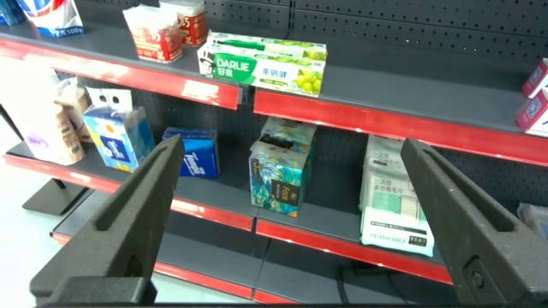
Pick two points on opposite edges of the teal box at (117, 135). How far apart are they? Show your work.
Actual size ≈ 16.6 cm
Opposite edges: (97, 146), (147, 121)
Size in pixels = √((147 − 97)² + (146 − 121)²) = 56 px
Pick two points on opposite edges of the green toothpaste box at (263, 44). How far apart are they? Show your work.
Actual size ≈ 22.0 cm
Opposite edges: (208, 38), (326, 52)
Size in pixels = √((326 − 208)² + (52 − 38)²) = 119 px
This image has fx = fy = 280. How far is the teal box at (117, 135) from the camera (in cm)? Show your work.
Distance = focal length × actual size / size in pixels = 280 × 16.6 / 56 = 83.0 cm
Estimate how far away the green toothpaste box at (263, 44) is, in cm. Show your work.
Distance = focal length × actual size / size in pixels = 280 × 22.0 / 119 = 51.8 cm
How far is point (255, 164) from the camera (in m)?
0.681
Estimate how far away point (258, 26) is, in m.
0.719
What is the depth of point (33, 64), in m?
0.613
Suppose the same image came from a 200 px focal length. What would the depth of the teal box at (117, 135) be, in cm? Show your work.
Distance = focal length × actual size / size in pixels = 200 × 16.6 / 56 = 59.3 cm
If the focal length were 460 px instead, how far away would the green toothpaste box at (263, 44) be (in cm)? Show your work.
Distance = focal length × actual size / size in pixels = 460 × 22.0 / 119 = 85.0 cm
